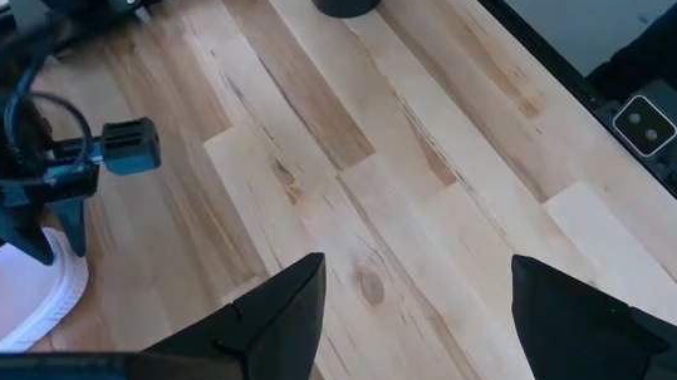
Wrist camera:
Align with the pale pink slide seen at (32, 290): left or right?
Left.
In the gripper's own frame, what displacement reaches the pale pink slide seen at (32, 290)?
Left 29.7 centimeters, then down 11.9 centimeters, then forward 18.3 centimeters.
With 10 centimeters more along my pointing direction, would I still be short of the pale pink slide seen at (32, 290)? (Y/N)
Y.
